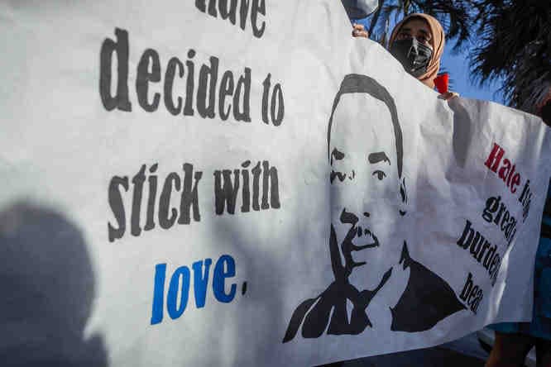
Quick one: depth of the hijab (feet)? Return JSON.
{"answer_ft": 6.5}
Please check if the hijab's width goes beyond 1 ft. Return JSON.
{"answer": false}
Could you tell me how far apart the hijab near (433, 42) and the black face mask near (412, 55) really are (feet)? Return JSON.
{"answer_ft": 0.4}
Depth of the black face mask from the viewer (feet)? Return JSON.
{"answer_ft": 6.3}
